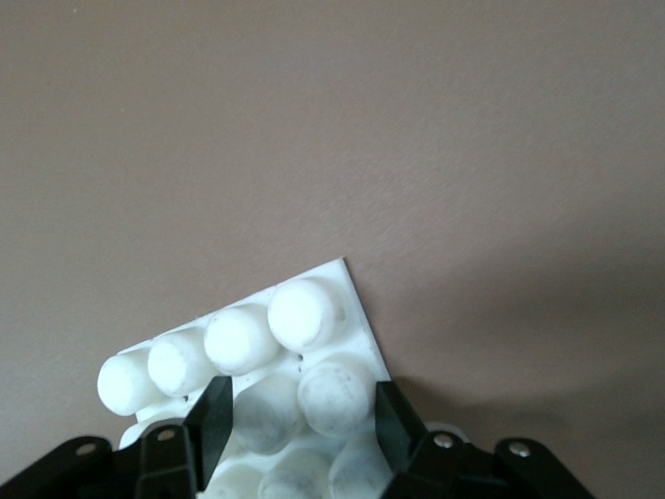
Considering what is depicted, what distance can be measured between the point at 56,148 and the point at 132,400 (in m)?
0.16

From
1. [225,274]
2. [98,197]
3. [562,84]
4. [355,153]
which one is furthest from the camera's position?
[98,197]

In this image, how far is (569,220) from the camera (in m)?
0.14

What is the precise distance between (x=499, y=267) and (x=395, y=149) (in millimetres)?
60

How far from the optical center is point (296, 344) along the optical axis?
14.8 centimetres

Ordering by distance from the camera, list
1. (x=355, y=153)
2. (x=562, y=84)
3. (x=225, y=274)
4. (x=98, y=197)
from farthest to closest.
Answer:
1. (x=98, y=197)
2. (x=225, y=274)
3. (x=355, y=153)
4. (x=562, y=84)

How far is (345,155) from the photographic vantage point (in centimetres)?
16.7

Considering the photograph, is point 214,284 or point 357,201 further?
point 214,284

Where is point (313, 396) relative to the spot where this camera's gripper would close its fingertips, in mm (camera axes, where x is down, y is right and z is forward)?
(-6, 3, -15)

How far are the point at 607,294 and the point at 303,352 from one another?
11.1cm

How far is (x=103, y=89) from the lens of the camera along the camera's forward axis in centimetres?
21.7

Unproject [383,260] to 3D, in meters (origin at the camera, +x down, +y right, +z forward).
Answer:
(0.004, 0.019, 0.161)

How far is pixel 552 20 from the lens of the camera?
5.49 inches

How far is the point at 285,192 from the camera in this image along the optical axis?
177 mm

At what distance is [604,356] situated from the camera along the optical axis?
13.4cm

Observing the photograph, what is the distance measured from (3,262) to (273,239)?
0.636ft

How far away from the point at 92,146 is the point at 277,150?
117 millimetres

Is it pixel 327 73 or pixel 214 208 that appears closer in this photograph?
pixel 327 73

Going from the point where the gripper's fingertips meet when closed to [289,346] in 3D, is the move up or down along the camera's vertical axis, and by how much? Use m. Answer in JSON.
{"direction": "up", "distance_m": 0.024}

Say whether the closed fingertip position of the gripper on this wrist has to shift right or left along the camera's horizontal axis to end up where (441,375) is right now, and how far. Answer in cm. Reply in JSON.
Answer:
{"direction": "right", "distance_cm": 5.1}

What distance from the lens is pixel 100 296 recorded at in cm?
21.8

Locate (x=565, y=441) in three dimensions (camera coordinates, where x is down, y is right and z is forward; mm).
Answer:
(66, 80, 138)

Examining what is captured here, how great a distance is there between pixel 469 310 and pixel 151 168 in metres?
0.17

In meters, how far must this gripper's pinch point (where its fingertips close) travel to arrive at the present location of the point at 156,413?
0.07

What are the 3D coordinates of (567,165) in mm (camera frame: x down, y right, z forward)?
(-29, 80, 138)

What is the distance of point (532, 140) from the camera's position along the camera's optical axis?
14.2 centimetres

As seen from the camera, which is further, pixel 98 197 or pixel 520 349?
pixel 98 197
